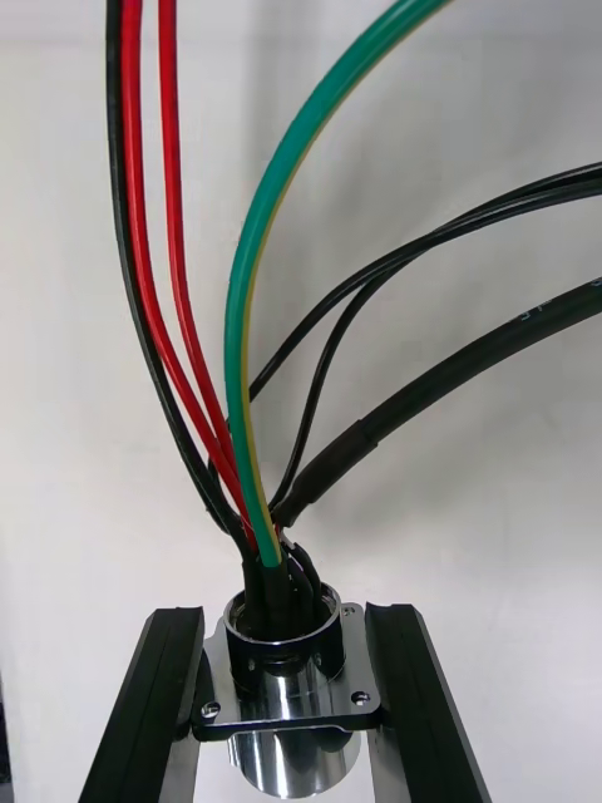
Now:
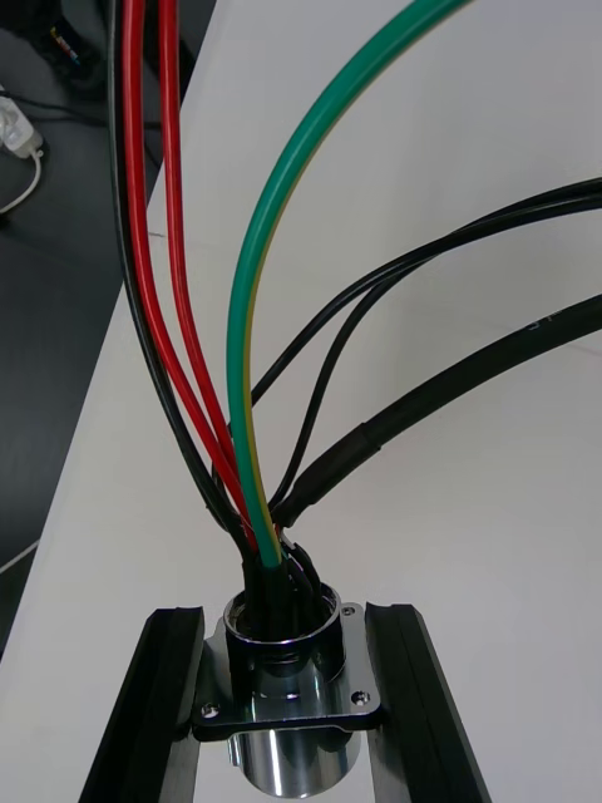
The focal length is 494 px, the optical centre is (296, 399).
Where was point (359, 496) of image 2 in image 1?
[531, 515]
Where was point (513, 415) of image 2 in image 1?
out of view
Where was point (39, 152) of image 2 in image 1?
out of view
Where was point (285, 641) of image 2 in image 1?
moved
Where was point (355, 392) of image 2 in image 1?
[493, 286]
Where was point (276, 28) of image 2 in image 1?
out of view
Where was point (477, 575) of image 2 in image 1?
out of view
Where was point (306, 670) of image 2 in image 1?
moved
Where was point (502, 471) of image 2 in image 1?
out of view
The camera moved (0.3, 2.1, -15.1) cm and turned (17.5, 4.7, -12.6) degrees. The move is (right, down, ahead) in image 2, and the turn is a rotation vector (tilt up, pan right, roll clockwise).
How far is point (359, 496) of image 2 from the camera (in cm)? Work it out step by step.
Match in image 1: (531, 515)
Lens distortion: small
With the camera's turn undone = (531, 515) rotated by (-17.5, -4.7, 12.6) degrees = (462, 736)
Parallax in y = 736 − 496 = 240 px
Pixels from centre = 736 − 399 = 337 px
Depth = (focal length × move down − pixels from centre × move ahead) / parallax = (494 × 2.1 − 337 × (-15.1)) / 240 = (1037.4 − (-5088.7)) / 240 = 6126.1 / 240 = 25.5 cm
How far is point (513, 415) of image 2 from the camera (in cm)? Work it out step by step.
Match in image 1: out of view, so can't triangulate
Estimated depth ≈ 24.6 cm
